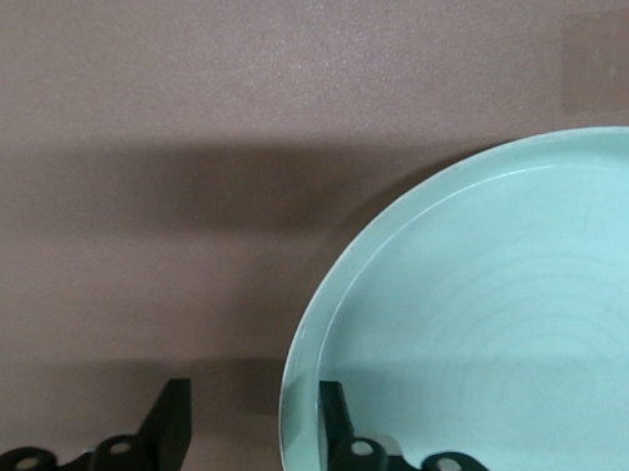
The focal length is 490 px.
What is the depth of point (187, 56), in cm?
15.3
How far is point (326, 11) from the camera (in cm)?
14.9
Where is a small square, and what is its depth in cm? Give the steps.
Pixel: (600, 43)
Endpoints: (602, 13), (602, 110)
Size in pixels = 110 - 13 = 97 px
Actual size ≈ 2.9 cm
Distance = focal length × actual size / size in pixels = 490 × 2.9 / 97 = 14.6 cm
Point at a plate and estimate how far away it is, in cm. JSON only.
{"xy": [495, 325], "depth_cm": 16.6}
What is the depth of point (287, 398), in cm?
16.2
